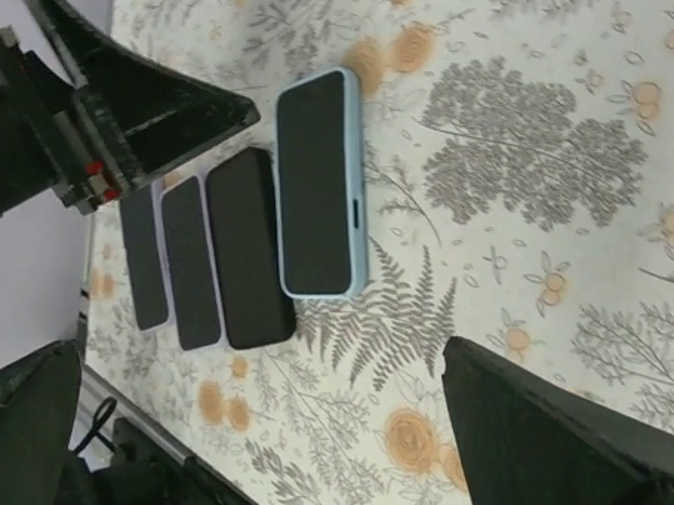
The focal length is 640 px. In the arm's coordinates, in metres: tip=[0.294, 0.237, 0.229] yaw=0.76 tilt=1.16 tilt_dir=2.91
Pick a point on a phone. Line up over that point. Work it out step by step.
Phone: at (320, 104)
Going straight down, the gripper lands at: (648, 314)
Offset right in the picture ≈ -0.195 m
Offset up in the picture ≈ 0.133 m
Picture right, in the arm's axes = (cos(yaw), sin(yaw)) = (cos(0.76), sin(0.76)) = (0.725, 0.689)
Picture up, in the arm's axes = (-sin(yaw), cos(yaw)) = (-0.689, 0.725)
Move = offset right × picture right + offset up × picture up = -0.195 × (0.725, 0.689) + 0.133 × (-0.689, 0.725) = (-0.233, -0.038) m
Goal = tip + move = (0.294, 0.237) + (-0.233, -0.038) = (0.061, 0.199) m
Length of the move = √((-0.233)² + (-0.038)²) = 0.236 m
Lined up to begin with (within 0.02 m)? 0.236 ≥ 0.02, so no
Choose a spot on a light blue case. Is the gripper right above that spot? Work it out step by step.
Light blue case: at (356, 197)
Going straight down, the gripper lands at: (648, 314)
Offset right in the picture ≈ -0.169 m
Offset up in the picture ≈ 0.069 m
Picture right, in the arm's axes = (cos(yaw), sin(yaw)) = (cos(0.76), sin(0.76)) = (0.725, 0.689)
Picture up, in the arm's axes = (-sin(yaw), cos(yaw)) = (-0.689, 0.725)
Move = offset right × picture right + offset up × picture up = -0.169 × (0.725, 0.689) + 0.069 × (-0.689, 0.725) = (-0.170, -0.066) m
Goal = tip + move = (0.294, 0.237) + (-0.170, -0.066) = (0.124, 0.171) m
Length of the move = √((-0.170)² + (-0.066)²) = 0.182 m
Lined up (within 0.02 m)? 0.182 ≥ 0.02, so no
